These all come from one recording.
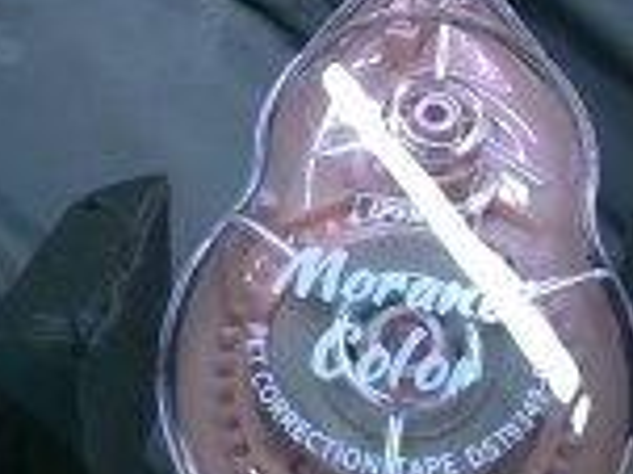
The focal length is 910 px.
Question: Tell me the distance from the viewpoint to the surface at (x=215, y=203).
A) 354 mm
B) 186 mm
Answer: B)

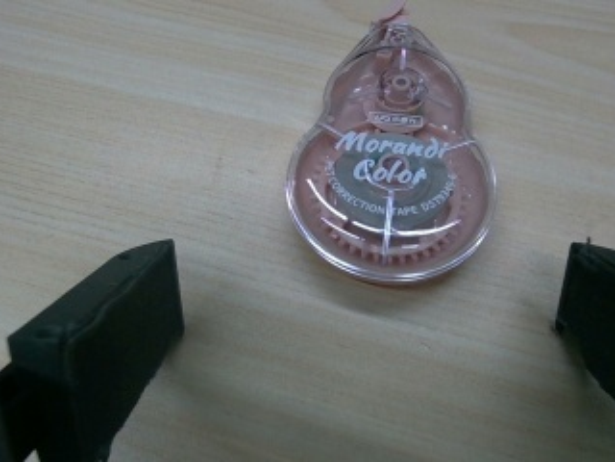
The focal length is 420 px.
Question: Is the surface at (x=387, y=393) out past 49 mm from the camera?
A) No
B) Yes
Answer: B)

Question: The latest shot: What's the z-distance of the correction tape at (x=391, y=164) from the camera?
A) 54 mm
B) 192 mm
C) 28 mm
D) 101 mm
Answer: D)

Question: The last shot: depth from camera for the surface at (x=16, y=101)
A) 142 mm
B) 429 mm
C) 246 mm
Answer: A)

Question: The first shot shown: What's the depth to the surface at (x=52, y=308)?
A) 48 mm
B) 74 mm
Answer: B)

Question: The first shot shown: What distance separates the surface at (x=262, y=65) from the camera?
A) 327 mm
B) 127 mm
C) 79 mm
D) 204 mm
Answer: D)

